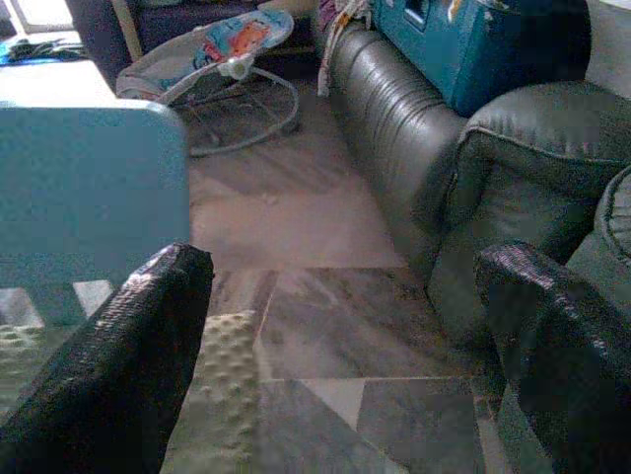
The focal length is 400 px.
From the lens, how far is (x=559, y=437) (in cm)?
7.1

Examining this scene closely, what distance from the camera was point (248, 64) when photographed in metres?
1.34

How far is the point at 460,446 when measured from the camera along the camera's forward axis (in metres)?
0.76

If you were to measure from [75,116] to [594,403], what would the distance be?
0.41 m

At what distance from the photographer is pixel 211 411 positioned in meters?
0.40

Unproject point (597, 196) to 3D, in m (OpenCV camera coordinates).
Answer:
(0.326, -0.043, 0.458)

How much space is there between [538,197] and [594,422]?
0.55 metres

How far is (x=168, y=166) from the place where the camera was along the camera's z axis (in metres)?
0.39

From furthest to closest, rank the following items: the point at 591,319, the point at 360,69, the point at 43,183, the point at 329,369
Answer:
the point at 360,69, the point at 329,369, the point at 43,183, the point at 591,319

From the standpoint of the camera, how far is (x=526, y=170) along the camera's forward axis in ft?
1.75

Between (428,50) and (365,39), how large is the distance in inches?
13.83

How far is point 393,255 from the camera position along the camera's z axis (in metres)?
1.11

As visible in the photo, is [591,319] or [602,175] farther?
[602,175]

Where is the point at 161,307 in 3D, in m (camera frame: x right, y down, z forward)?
(-0.027, 0.013, 0.070)

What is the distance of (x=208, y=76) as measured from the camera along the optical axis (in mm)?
1343

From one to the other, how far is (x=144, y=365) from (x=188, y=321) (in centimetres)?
2.0

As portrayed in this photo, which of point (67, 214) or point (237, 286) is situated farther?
point (237, 286)

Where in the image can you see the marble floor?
[297,212]
